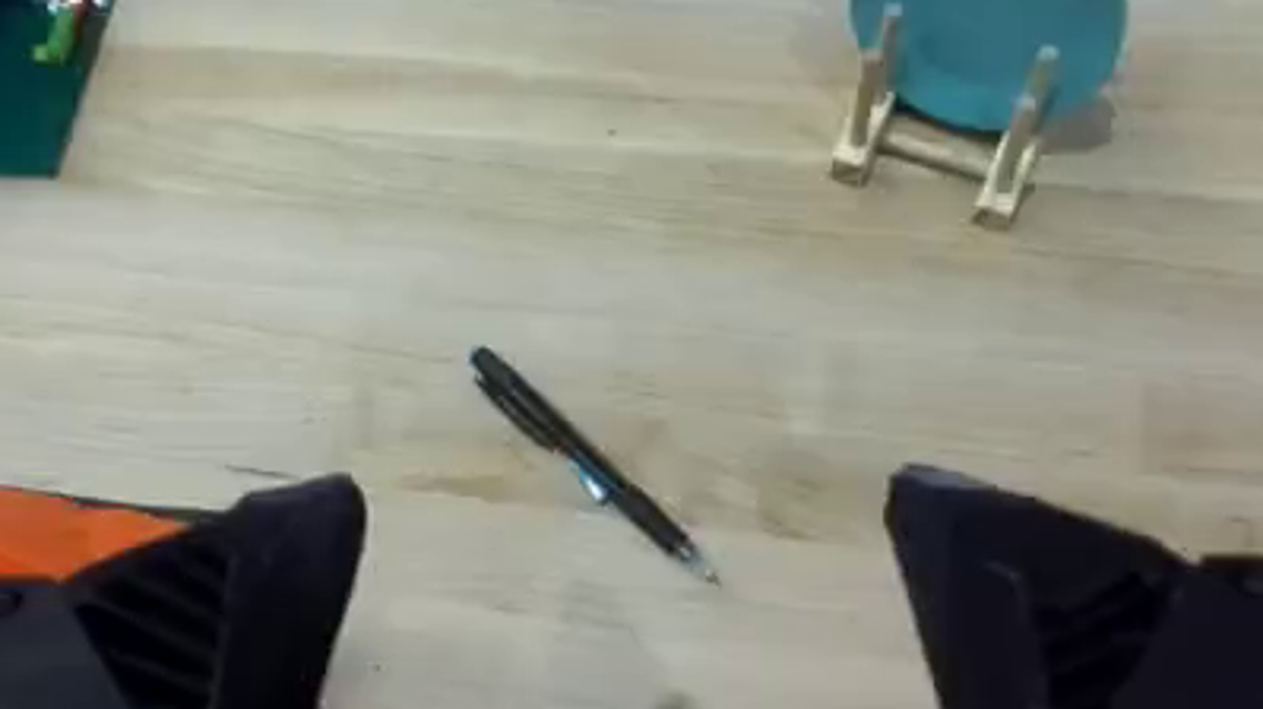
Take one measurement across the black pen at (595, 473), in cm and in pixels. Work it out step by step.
Real size ≈ 14.3 cm
Edge pixels: (470, 355), (709, 582)
Size in pixels = √((709 - 470)² + (582 - 355)²) = 330 px
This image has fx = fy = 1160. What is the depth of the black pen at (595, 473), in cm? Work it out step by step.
Distance = focal length × real size / size in pixels = 1160 × 14.3 / 330 = 50.3 cm
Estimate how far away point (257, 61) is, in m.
0.598
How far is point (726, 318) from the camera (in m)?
0.512
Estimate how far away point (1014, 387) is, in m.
0.486
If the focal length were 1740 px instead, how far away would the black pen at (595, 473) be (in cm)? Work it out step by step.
Distance = focal length × real size / size in pixels = 1740 × 14.3 / 330 = 75.4 cm
